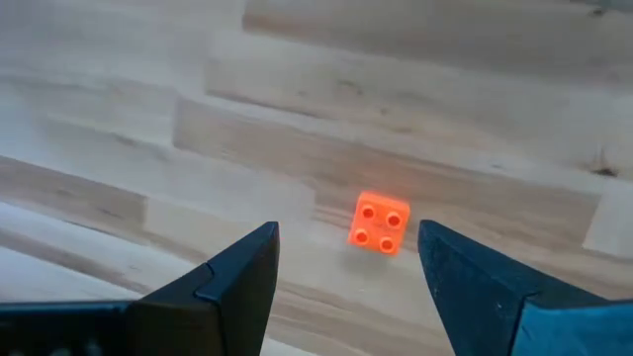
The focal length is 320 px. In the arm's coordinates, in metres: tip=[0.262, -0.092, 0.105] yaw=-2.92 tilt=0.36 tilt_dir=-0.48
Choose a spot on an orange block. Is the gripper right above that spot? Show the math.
Orange block: pixel (381, 217)
Spot straight below the gripper: (385, 185)
Gap right in the image ≈ -0.001 m
Gap up in the image ≈ -0.016 m
Image right, in the arm's axes = (cos(yaw), sin(yaw)) = (cos(-2.92), sin(-2.92)) = (-0.976, -0.220)
Image up, in the arm's axes = (-sin(yaw), cos(yaw)) = (0.220, -0.976)
Move = gap right · image right + gap up · image up = -0.001 · (-0.976, -0.220) + (-0.016) · (0.220, -0.976) = (-0.003, 0.016) m
Target = tip + move = (0.262, -0.092) + (-0.003, 0.016) = (0.259, -0.076) m
Distance to move = √((-0.003)² + 0.016²) = 0.016 m
Lined up (within 0.02 m)? 0.016 < 0.02, so yes
